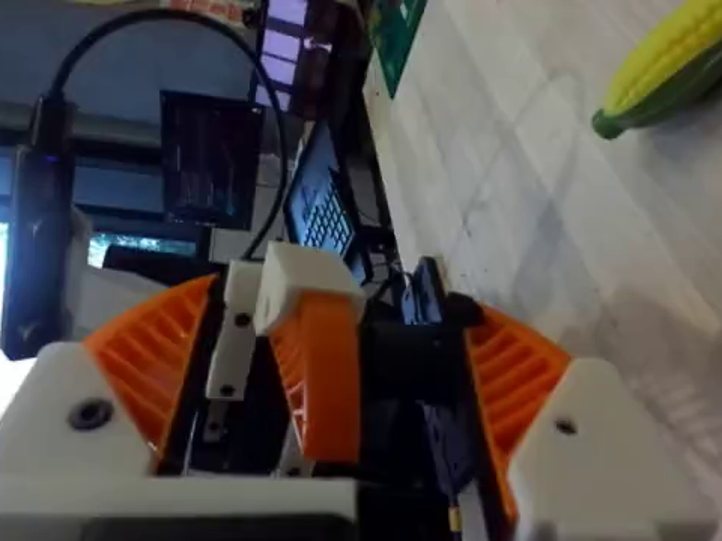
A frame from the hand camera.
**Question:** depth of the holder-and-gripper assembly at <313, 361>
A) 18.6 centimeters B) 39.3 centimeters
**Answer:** A)

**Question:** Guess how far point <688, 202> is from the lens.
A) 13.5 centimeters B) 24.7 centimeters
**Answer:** B)

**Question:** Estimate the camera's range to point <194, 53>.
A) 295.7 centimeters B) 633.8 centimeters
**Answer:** A)

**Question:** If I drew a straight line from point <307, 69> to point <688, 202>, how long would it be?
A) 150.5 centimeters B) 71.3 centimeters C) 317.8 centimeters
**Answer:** A)

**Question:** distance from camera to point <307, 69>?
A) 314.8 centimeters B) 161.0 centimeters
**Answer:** B)

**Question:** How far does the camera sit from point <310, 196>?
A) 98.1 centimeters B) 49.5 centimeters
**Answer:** A)

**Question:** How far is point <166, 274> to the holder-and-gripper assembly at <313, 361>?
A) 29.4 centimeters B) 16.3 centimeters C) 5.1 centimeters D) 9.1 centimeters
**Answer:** B)

